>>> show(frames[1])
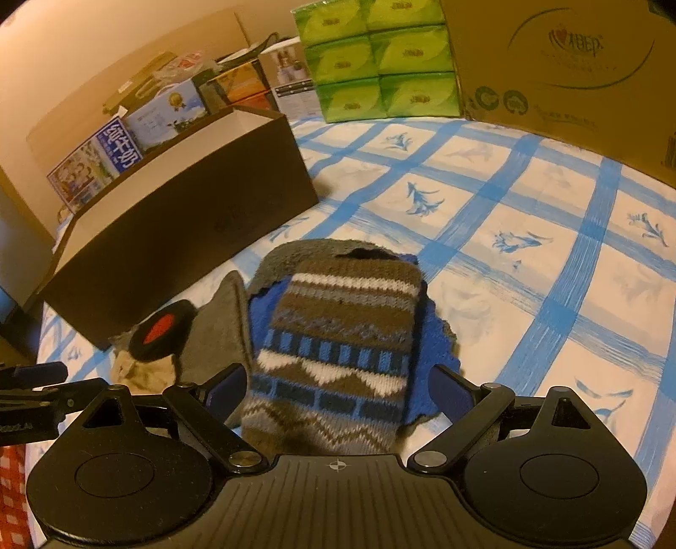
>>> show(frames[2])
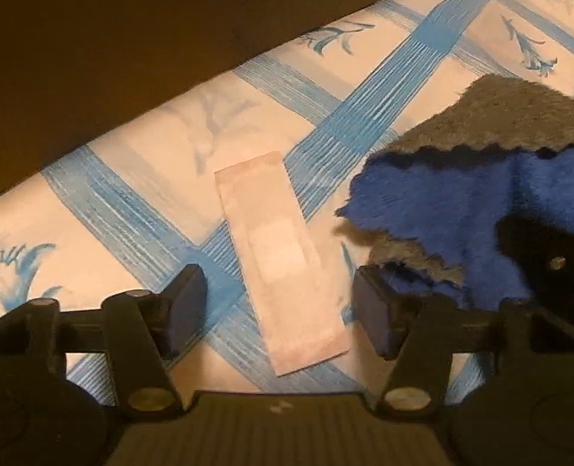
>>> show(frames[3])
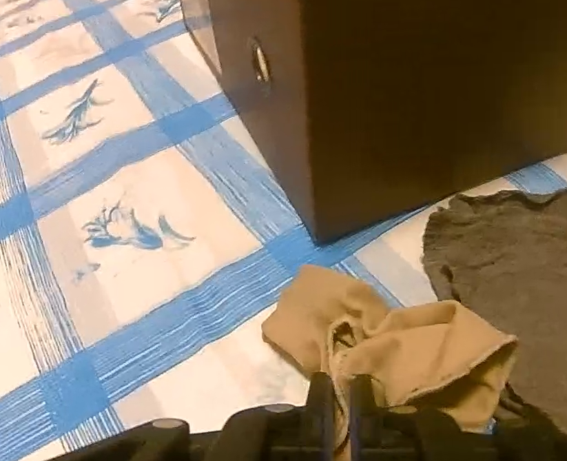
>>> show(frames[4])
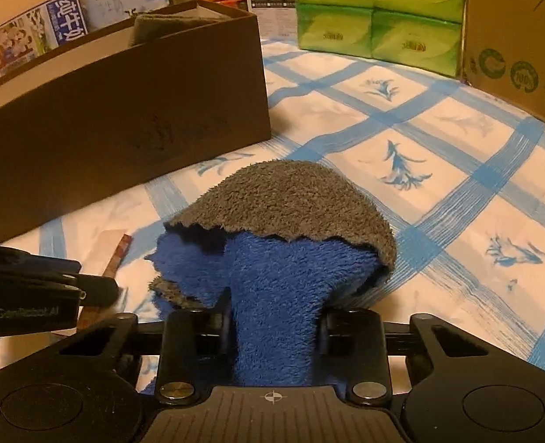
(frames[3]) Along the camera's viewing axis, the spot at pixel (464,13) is 6.0 inches out.
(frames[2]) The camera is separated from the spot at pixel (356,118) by 8.6 inches.
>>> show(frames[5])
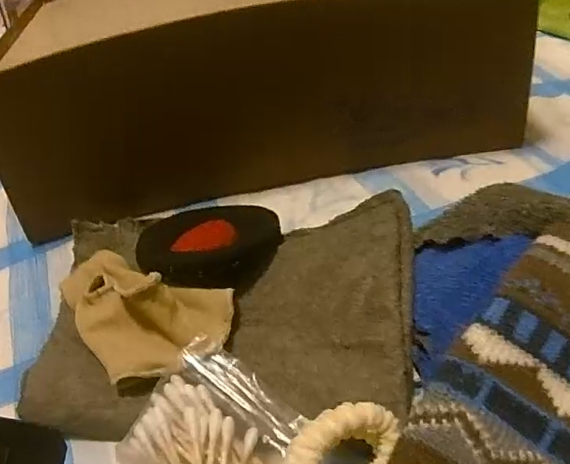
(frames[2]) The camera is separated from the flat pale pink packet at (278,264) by 7.0 inches.
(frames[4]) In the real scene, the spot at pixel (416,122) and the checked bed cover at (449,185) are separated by 3.9 inches, point to point.
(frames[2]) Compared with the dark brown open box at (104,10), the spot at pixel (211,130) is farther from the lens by 2.6 inches.
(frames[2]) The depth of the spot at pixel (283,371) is 6.3 inches.
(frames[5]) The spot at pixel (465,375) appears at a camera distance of 7.3 inches.
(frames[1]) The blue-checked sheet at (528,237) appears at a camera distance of 9.5 inches.
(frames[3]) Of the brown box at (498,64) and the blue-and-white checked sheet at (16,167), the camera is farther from the blue-and-white checked sheet.
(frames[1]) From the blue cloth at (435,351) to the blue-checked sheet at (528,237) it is 5.9 inches.
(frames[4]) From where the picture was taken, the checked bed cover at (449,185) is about 9.0 inches away.
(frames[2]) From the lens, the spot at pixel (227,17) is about 7.4 inches away.
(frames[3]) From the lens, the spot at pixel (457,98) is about 7.2 inches away.
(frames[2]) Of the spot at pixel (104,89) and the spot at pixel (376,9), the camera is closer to the spot at pixel (104,89).
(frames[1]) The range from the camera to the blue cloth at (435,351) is 7.4 inches.
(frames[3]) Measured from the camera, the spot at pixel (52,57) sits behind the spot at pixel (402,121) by 7.3 inches.
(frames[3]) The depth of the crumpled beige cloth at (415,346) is 6.1 inches.
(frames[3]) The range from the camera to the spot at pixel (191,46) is 13.5 inches.
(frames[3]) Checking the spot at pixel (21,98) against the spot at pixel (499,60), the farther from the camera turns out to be the spot at pixel (21,98).
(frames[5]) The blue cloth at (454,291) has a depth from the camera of 9.5 inches.
